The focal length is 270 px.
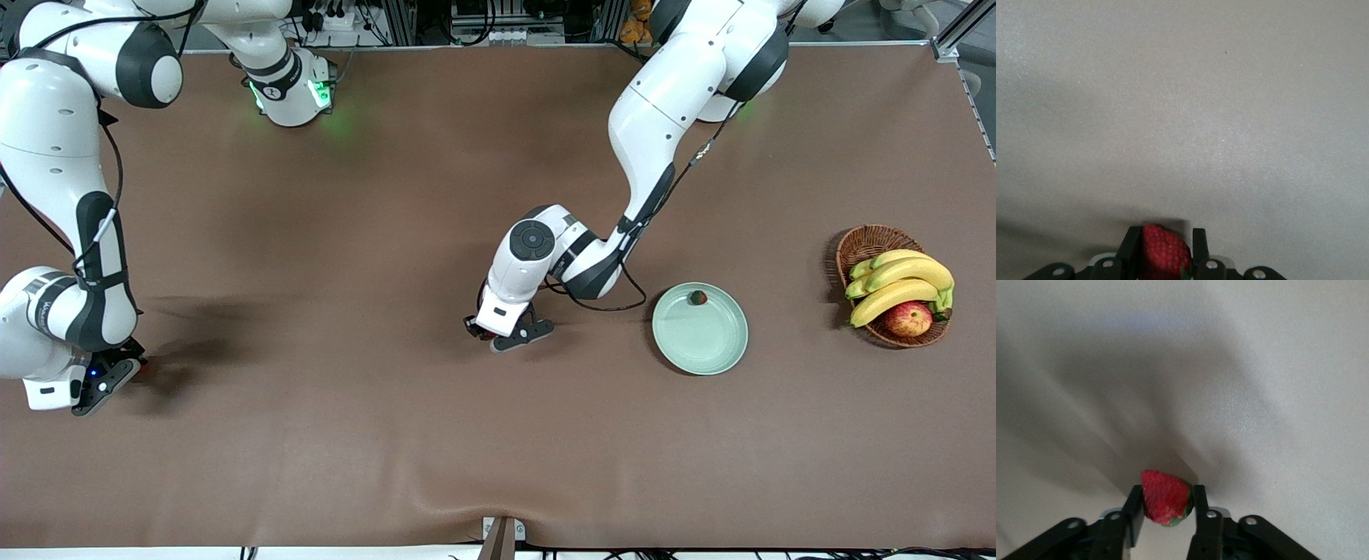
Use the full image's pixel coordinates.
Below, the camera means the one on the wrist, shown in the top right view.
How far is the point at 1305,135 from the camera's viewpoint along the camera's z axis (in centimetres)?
17.7

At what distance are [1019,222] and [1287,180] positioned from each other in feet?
0.516

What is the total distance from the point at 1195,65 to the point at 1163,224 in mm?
93

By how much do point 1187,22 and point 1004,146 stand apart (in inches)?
4.52

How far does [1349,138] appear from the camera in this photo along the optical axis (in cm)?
18.6

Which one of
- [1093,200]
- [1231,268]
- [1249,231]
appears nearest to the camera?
[1231,268]

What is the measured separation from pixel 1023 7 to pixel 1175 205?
12.7 cm

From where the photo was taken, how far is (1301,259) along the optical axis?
7.18 inches

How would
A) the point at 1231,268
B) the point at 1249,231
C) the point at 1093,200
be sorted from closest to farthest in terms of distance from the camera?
1. the point at 1231,268
2. the point at 1093,200
3. the point at 1249,231

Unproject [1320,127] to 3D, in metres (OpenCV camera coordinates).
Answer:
(0.092, -0.008, 0.180)

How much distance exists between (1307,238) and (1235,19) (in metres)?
0.149

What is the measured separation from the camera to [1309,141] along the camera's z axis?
0.178 m

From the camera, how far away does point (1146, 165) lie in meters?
0.152

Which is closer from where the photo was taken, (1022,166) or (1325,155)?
(1022,166)

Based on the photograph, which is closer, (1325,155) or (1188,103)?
(1188,103)

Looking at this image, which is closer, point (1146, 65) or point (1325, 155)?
point (1146, 65)

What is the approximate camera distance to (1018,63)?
0.133 m

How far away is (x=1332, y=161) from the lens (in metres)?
0.184

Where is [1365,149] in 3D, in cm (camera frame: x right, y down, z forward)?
(13.0, 0.7, 19.1)

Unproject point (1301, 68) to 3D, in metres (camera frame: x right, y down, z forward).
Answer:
(0.075, -0.045, 0.173)

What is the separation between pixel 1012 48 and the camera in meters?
0.132

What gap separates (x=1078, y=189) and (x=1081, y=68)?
0.205 ft

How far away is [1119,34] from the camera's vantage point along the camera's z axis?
0.144 meters
